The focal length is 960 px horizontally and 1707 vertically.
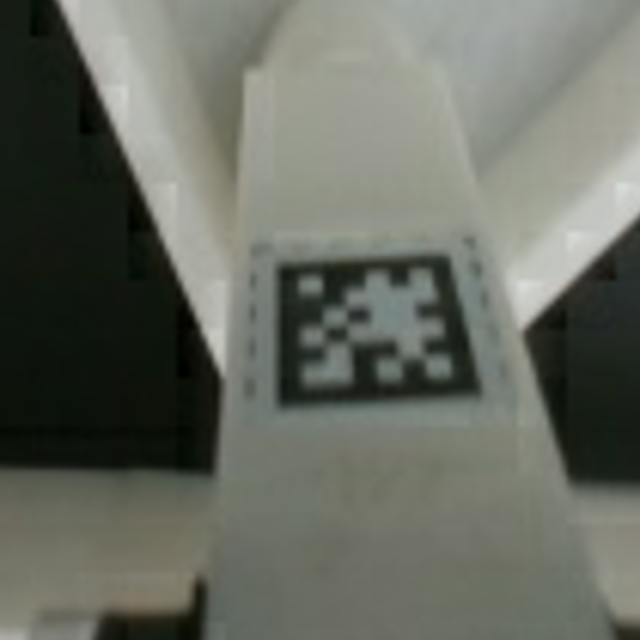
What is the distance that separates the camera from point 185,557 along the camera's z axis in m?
0.185

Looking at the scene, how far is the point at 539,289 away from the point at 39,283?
0.093m

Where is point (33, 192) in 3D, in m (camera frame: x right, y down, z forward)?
(-0.053, -0.013, 0.179)

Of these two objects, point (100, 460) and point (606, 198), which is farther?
point (100, 460)

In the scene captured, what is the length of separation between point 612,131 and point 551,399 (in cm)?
3.9

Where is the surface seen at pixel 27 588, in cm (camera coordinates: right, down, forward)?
(-5.3, 2.7, 17.9)

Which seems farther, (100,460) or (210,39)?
(100,460)

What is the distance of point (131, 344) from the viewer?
0.616ft

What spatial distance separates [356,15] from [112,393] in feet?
0.212

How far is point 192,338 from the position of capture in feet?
0.620

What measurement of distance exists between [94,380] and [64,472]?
0.043 feet

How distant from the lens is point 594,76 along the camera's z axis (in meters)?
0.175

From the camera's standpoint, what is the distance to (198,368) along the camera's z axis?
0.190 meters

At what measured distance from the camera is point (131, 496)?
19.1cm

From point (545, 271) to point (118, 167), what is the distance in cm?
7.9

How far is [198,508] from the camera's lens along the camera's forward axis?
7.49 inches

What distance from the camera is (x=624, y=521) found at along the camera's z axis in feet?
0.626

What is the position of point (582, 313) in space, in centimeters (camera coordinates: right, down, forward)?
(5.2, -0.1, 19.0)

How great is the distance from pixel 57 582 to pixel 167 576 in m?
0.020

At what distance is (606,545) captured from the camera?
187mm
